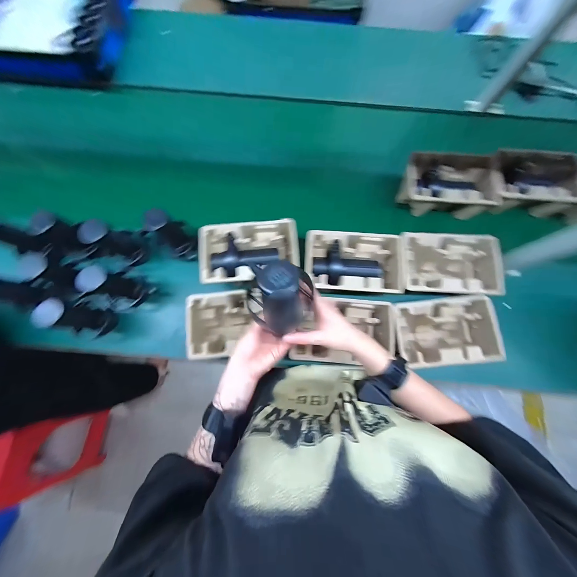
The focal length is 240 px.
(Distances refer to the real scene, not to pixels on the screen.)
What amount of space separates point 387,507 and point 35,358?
45.50 inches

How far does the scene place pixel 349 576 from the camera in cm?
15.1

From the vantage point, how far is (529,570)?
147 millimetres

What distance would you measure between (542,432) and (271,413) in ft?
5.73

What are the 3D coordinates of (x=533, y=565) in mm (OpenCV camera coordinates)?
(149, 168, 149)

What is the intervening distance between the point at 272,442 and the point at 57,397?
117.4cm

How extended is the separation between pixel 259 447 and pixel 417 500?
144 mm

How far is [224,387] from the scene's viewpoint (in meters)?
0.40

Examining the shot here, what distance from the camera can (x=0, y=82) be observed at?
31.98 inches

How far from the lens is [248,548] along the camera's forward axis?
175 mm

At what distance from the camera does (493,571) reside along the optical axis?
0.15 metres

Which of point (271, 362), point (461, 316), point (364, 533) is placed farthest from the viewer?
point (461, 316)

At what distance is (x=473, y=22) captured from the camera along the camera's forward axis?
51.18 inches

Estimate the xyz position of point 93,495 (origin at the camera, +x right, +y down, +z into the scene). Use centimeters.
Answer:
(-96.7, 102.9, 121.6)

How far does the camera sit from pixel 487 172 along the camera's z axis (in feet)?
2.10

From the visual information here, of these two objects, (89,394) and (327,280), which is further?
(89,394)

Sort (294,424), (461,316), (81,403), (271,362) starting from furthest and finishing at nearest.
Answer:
(81,403) > (461,316) > (271,362) > (294,424)

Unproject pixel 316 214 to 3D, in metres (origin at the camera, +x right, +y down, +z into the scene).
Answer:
(0.109, -0.287, 0.947)

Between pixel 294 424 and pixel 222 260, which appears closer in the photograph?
pixel 294 424

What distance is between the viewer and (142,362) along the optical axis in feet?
4.08

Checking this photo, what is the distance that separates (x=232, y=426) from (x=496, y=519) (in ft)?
0.92

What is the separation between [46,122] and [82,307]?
0.72 meters
